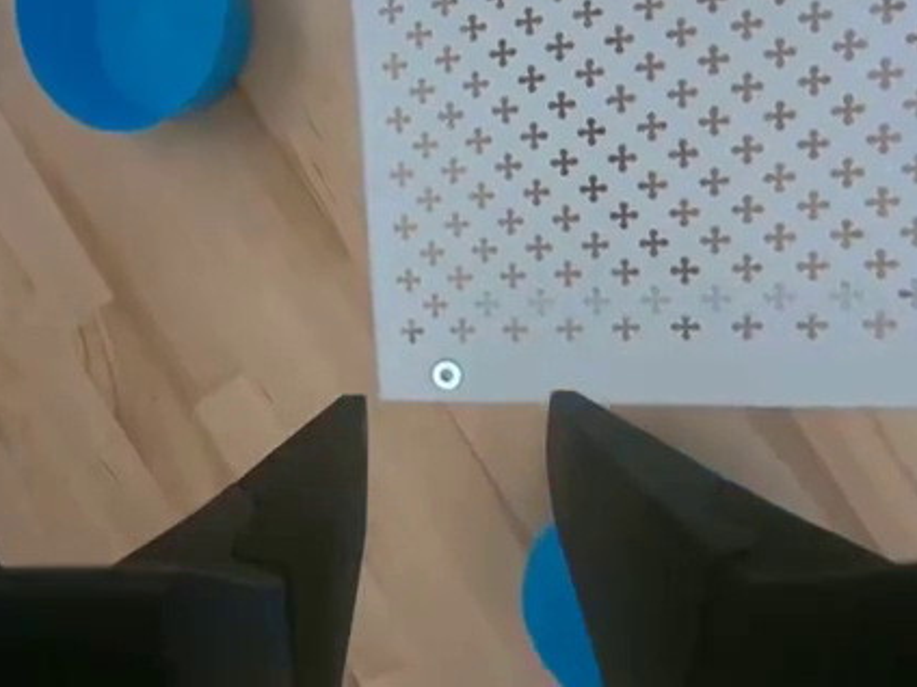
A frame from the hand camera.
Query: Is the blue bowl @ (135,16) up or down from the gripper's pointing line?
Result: up
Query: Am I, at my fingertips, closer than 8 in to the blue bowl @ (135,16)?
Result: no
